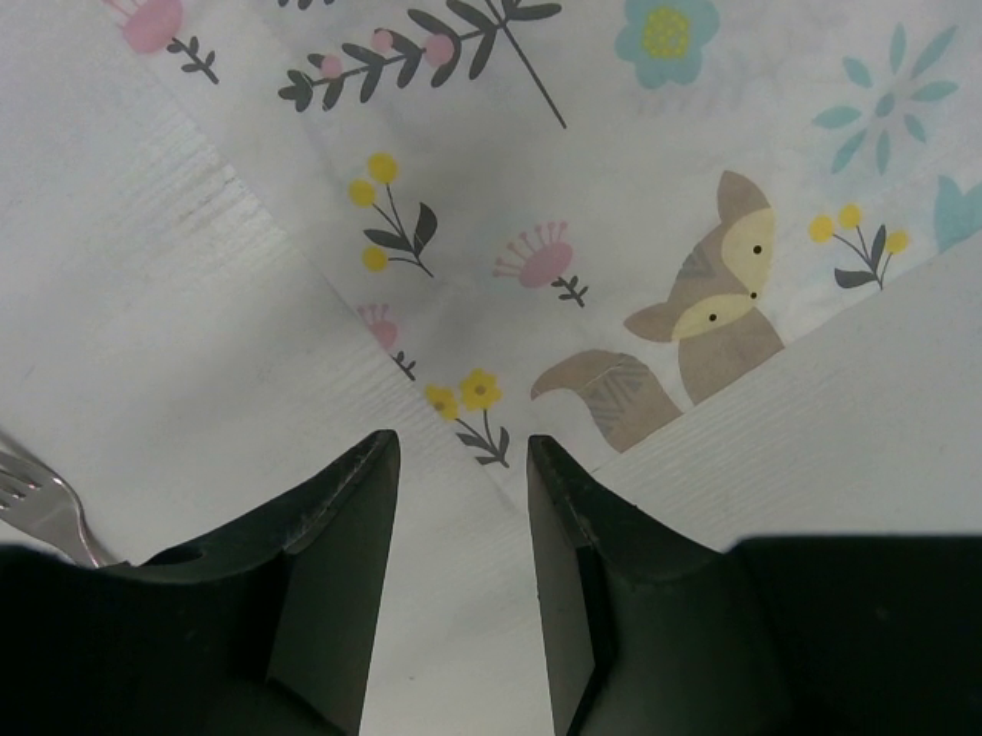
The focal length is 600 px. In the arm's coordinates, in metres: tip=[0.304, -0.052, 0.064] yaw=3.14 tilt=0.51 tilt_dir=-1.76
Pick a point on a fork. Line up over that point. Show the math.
Fork: at (39, 502)
Going straight down, the gripper lands at: (452, 377)
Gap right in the picture ≈ -0.138 m
Gap up in the picture ≈ -0.040 m
Picture right, in the arm's axes = (cos(yaw), sin(yaw)) = (cos(3.14), sin(3.14)) = (-1.000, 0.002)
Picture up, in the arm's axes = (-sin(yaw), cos(yaw)) = (-0.002, -1.000)
Move = gap right * picture right + gap up * picture up = -0.138 * (-1.000, 0.002) + (-0.040) * (-0.002, -1.000) = (0.138, 0.040) m
Goal = tip + move = (0.304, -0.052) + (0.138, 0.040) = (0.442, -0.012) m
Distance to move = sqrt(0.138^2 + 0.040^2) = 0.144 m
Lined up already (within 0.02 m)? 0.144 >= 0.02, so no
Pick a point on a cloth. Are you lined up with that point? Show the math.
Cloth: at (585, 210)
Going straight down, the gripper lands at: (452, 377)
Gap right in the picture ≈ 0.040 m
Gap up in the picture ≈ 0.052 m
Picture right, in the arm's axes = (cos(yaw), sin(yaw)) = (cos(3.14), sin(3.14)) = (-1.000, 0.002)
Picture up, in the arm's axes = (-sin(yaw), cos(yaw)) = (-0.002, -1.000)
Move = gap right * picture right + gap up * picture up = 0.040 * (-1.000, 0.002) + 0.052 * (-0.002, -1.000) = (-0.040, -0.052) m
Goal = tip + move = (0.304, -0.052) + (-0.040, -0.052) = (0.264, -0.104) m
Distance to move = sqrt((-0.040)^2 + (-0.052)^2) = 0.066 m
Lined up (within 0.02 m)? 0.066 >= 0.02, so no
